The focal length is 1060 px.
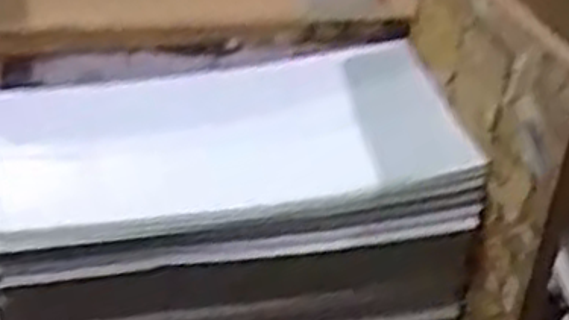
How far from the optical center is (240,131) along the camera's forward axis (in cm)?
85.3

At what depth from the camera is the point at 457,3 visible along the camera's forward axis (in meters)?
0.833

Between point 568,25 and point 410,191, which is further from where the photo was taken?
point 568,25

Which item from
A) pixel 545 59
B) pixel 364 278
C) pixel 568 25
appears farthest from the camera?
pixel 568 25

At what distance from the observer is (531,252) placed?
0.759 meters

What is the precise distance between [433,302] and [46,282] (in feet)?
0.976

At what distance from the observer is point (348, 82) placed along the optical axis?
85.9 centimetres

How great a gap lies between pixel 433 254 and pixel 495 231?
5.1cm

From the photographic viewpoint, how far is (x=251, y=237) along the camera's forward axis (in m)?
0.763

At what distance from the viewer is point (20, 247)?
724mm

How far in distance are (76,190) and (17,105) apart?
0.098 m

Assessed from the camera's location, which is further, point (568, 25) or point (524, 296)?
point (568, 25)

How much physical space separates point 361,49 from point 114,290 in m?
0.301

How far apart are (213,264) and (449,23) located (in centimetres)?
27.4

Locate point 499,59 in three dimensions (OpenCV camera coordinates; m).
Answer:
(0.160, -0.074, 0.791)

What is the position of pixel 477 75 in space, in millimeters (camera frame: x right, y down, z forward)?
(148, -65, 815)

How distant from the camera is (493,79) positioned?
79.2 cm

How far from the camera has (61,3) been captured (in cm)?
111.3

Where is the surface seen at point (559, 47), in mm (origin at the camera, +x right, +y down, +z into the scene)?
(184, -75, 711)

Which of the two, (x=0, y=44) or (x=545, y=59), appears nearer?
(x=545, y=59)

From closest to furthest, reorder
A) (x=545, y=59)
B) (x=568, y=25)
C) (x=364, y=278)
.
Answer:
(x=545, y=59) < (x=364, y=278) < (x=568, y=25)

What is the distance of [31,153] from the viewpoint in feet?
2.624

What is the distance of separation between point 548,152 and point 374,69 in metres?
0.193
